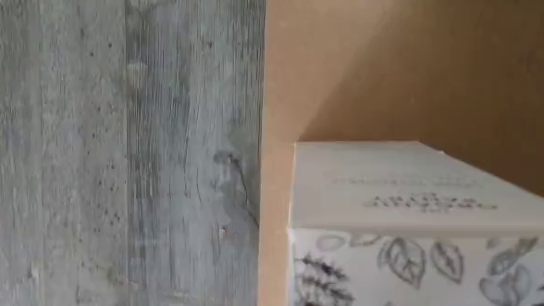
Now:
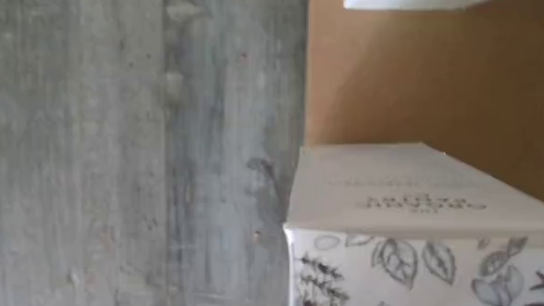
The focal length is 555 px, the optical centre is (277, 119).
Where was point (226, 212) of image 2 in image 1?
[191, 207]
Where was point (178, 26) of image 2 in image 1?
[140, 13]
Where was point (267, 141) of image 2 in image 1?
[234, 133]
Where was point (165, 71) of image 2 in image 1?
[127, 60]
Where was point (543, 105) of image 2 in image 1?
[513, 94]
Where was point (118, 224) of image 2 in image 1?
[79, 219]
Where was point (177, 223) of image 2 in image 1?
[140, 218]
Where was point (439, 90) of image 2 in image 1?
[403, 78]
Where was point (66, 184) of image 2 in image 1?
[25, 177]
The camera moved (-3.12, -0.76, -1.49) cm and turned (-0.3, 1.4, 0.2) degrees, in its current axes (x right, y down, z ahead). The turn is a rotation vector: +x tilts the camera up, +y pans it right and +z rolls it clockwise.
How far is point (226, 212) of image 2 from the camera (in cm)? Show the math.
Match in image 1: (191, 207)
Lens distortion: small
Corrected for the turn = (191, 207) rotated by (0.3, -1.4, -0.2) degrees = (177, 205)
Disparity in x = 177 - 226 = -49 px
Pixels from centre = 177 - 277 = -100 px
Depth = (focal length × move right - pixels from centre × move ahead) / disparity = (555 × (-3.12) - (-100) × (-1.49)) / (-49) = (-1731.6 - 149) / (-49) = -1880.6 / (-49) = 38.4 cm
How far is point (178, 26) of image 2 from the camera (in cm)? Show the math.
Match in image 1: (140, 13)
Lens distortion: small
Corrected for the turn = (140, 13) rotated by (0.3, -1.4, -0.2) degrees = (125, 10)
Disparity in x = 125 - 178 = -53 px
Pixels from centre = 125 - 277 = -152 px
Depth = (focal length × move right - pixels from centre × move ahead) / disparity = (555 × (-3.12) - (-152) × (-1.49)) / (-53) = (-1731.6 - 226.48) / (-53) = -1958.08 / (-53) = 36.9 cm
